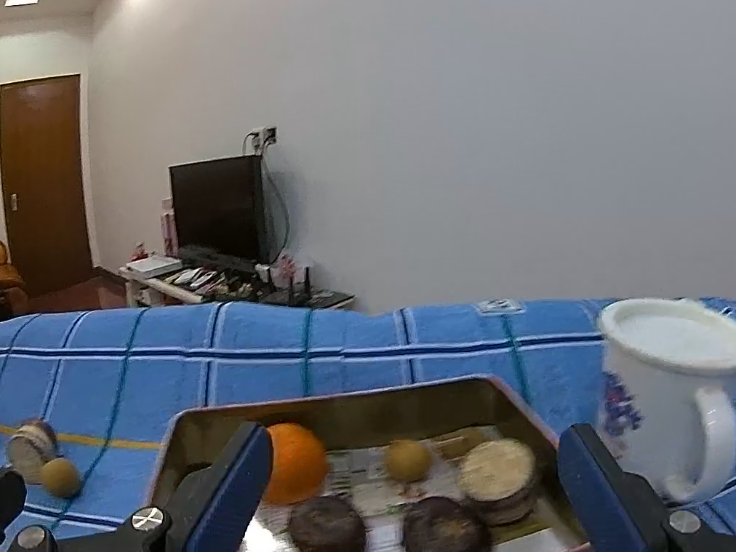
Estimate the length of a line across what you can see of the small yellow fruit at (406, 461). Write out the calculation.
Real span ≈ 2.7 cm
Edges: (384, 461), (431, 461)
Span in pixels = 431 - 384 = 47 px
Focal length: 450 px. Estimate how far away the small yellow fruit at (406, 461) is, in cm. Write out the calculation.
Depth = focal length * real span / span in pixels = 450 * 2.7 / 47 = 25.9 cm
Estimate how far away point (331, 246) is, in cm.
167.1
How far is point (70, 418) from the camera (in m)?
0.27
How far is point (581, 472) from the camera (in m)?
0.10
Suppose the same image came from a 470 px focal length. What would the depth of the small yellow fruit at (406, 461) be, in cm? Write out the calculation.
Depth = focal length * real span / span in pixels = 470 * 2.7 / 47 = 27.0 cm
